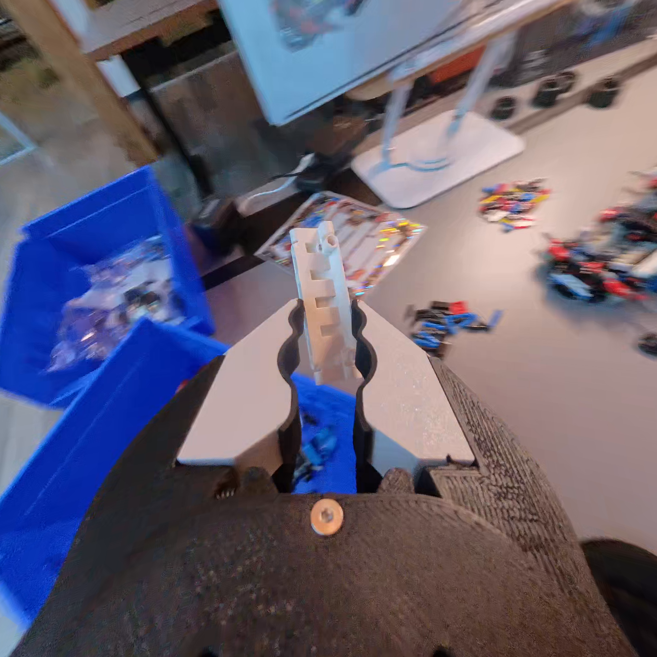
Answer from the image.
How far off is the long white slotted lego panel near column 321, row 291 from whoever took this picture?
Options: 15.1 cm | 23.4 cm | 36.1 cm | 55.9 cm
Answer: 15.1 cm
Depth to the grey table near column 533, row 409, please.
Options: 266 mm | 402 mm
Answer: 266 mm
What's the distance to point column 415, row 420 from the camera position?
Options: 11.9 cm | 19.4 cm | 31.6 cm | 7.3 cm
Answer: 7.3 cm
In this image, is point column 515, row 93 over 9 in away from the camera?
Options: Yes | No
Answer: Yes
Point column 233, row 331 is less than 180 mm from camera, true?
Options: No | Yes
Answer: No
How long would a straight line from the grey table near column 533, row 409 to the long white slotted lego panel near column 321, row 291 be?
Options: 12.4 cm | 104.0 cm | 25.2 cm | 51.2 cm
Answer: 25.2 cm
